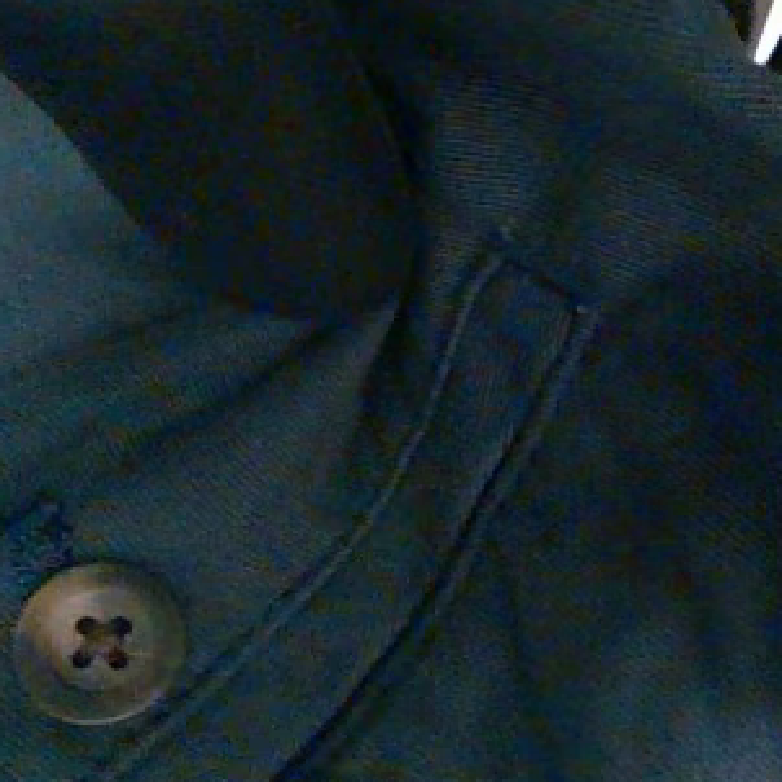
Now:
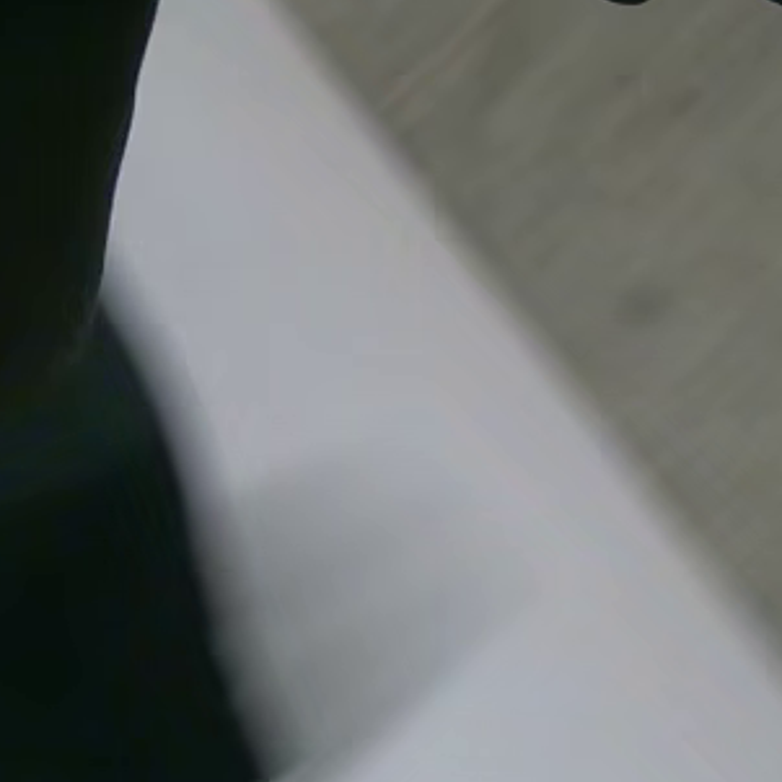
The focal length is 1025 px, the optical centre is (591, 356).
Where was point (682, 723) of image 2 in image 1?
out of view
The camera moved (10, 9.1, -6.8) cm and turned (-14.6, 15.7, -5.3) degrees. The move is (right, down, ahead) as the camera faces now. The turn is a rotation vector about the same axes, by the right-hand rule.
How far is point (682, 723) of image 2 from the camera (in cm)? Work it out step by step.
Match in image 1: out of view, so can't triangulate
Depth by eye ≈ 49.4 cm
